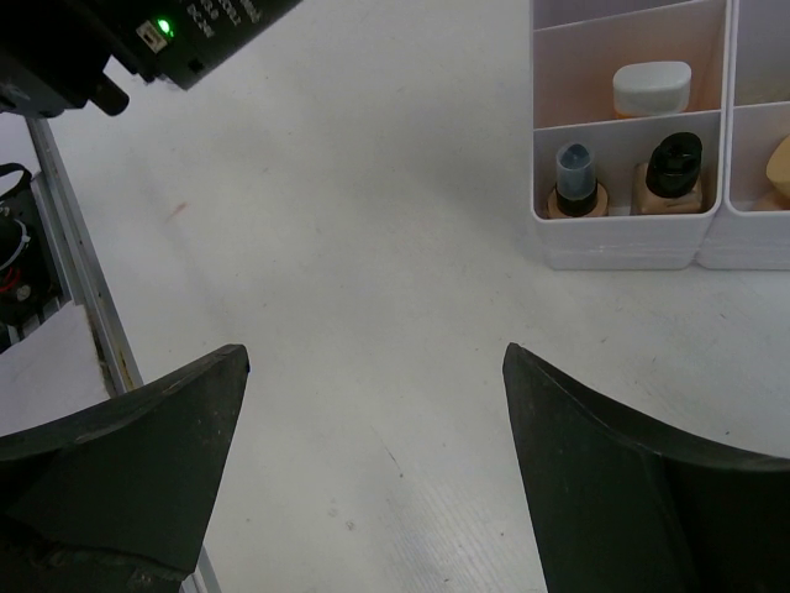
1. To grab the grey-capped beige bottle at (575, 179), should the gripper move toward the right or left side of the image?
Right.
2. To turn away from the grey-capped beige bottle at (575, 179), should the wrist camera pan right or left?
Left.
